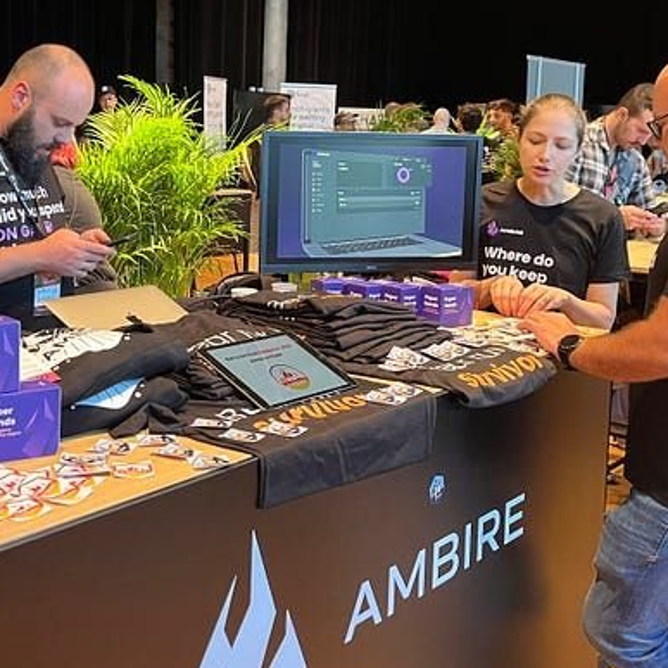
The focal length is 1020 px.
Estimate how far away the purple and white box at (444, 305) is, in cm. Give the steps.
Opposite edges: (421, 305), (474, 305)
Real span: about 10.9 cm
Span in the image = 474 - 421 = 53 px
Distance = focal length * real span / span in the image = 1020 * 10.9 / 53 = 209.8 cm
